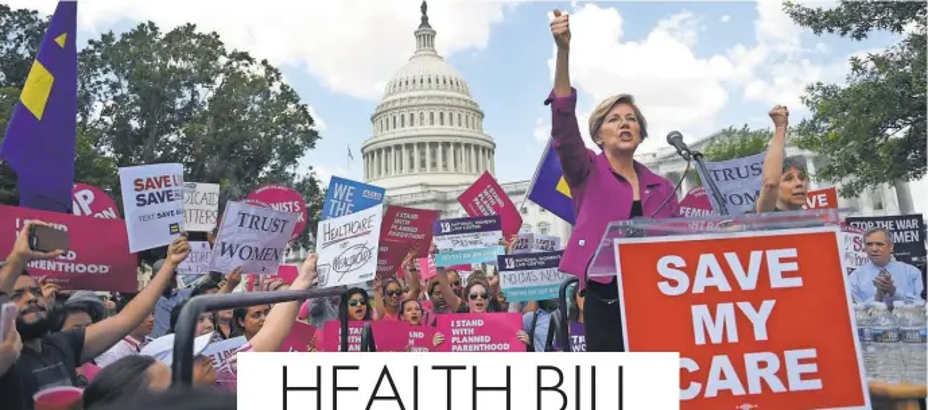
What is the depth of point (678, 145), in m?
3.172
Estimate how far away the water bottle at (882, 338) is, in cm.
261.1
